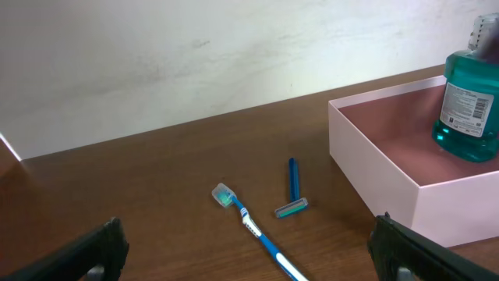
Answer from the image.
Input: Placing cropped thumbnails of the teal mouthwash bottle seen at 466,125 and the blue toothbrush seen at 222,193 side by side in their original left-to-right order, which would be at the right end, the teal mouthwash bottle seen at 466,125 or the blue toothbrush seen at 222,193?
[a] the teal mouthwash bottle
[b] the blue toothbrush
Output: a
Input: Hooking the teal mouthwash bottle seen at 466,125 and towing it rightward across the picture would take it which way, toward the centre or away from the centre?
[a] toward the centre
[b] away from the centre
Output: b
